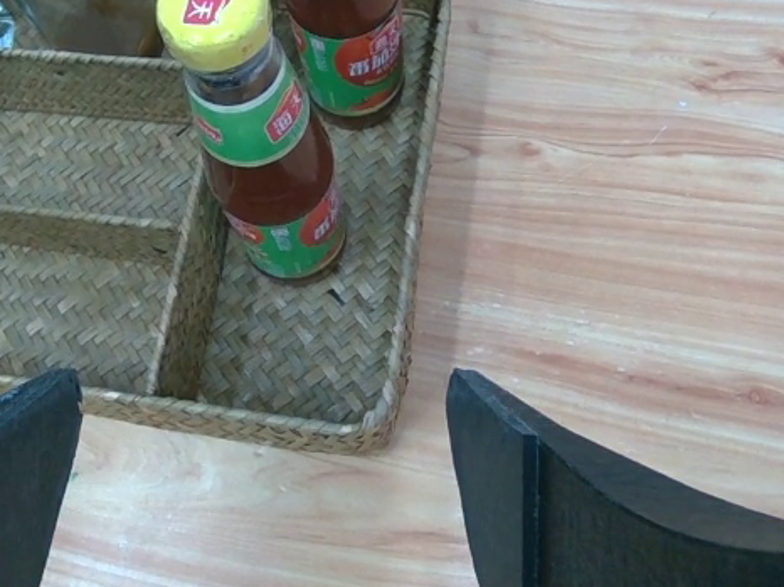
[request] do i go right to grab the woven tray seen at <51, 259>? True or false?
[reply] False.
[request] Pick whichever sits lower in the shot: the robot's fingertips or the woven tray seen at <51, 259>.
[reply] The robot's fingertips.
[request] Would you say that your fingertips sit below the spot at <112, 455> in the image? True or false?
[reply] False.
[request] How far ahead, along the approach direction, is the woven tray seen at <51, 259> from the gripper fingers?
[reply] 19.2 centimetres.
